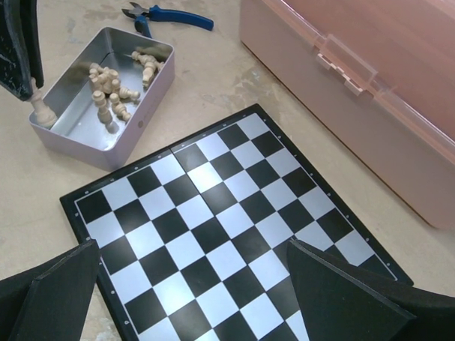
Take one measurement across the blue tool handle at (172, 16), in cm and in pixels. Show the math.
True size ~ 10.8 cm
Endpoints: (149, 12), (213, 23)
Size in pixels = sqrt((213 - 149)**2 + (23 - 12)**2) = 65 px
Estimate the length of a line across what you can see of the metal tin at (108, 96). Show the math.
True size ~ 13.0 cm
Endpoints: (65, 71), (149, 120)
Size in pixels = sqrt((149 - 65)**2 + (120 - 71)**2) = 97 px
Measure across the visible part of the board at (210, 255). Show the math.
True size ~ 28.4 cm
Endpoints: (107, 305), (337, 195)
Size in pixels = sqrt((337 - 107)**2 + (305 - 195)**2) = 255 px
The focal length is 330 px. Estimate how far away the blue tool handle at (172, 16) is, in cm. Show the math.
Depth = focal length * true size / size in pixels = 330 * 10.8 / 65 = 54.8 cm
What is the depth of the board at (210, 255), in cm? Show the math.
Depth = focal length * true size / size in pixels = 330 * 28.4 / 255 = 36.8 cm
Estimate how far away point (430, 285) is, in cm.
35.6
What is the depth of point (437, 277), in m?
0.361
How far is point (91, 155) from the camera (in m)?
0.385
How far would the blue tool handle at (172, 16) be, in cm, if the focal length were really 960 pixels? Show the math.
Depth = focal length * true size / size in pixels = 960 * 10.8 / 65 = 159.5 cm
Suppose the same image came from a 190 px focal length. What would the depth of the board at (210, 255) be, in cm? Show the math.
Depth = focal length * true size / size in pixels = 190 * 28.4 / 255 = 21.2 cm
